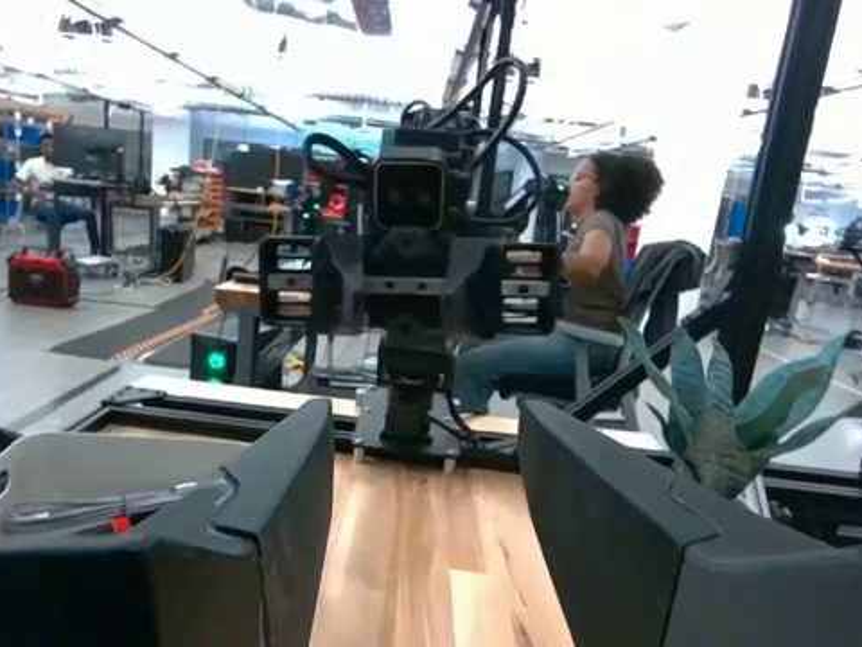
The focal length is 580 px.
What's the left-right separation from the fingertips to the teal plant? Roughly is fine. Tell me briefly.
0.25 meters to the right.

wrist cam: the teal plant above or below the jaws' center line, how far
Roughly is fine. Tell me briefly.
0.18 meters down in the tool frame.

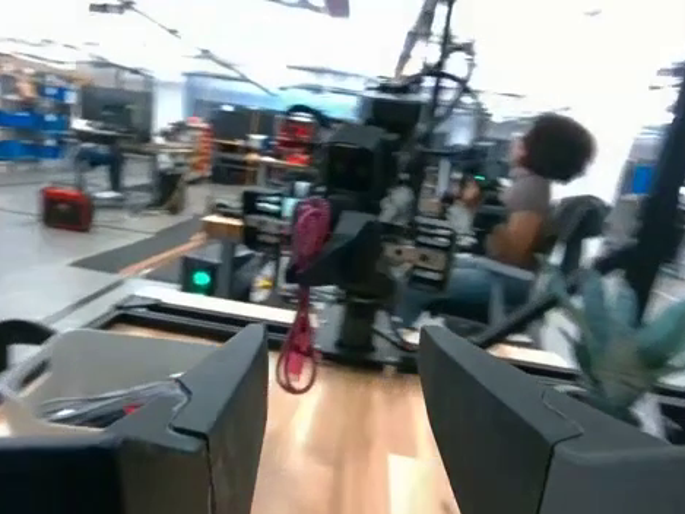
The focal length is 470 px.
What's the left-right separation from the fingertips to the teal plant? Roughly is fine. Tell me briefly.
0.28 meters to the right.

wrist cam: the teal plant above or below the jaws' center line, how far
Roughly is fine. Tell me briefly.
0.17 meters down in the tool frame.

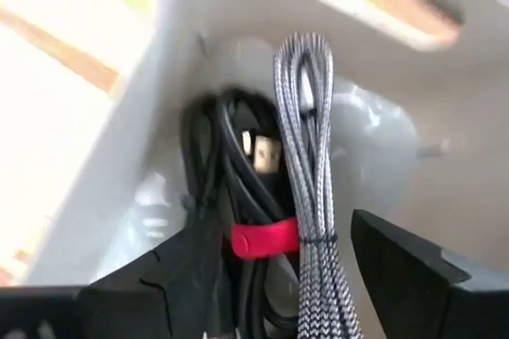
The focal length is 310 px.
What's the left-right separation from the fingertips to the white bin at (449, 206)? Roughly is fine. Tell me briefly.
0.09 meters to the right.

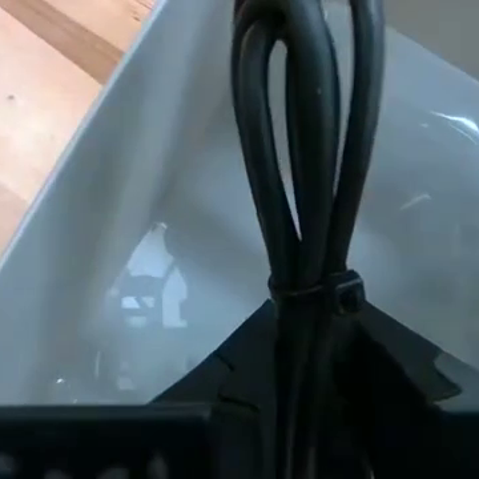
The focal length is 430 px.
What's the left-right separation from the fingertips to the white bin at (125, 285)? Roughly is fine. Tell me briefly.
0.06 meters to the left.

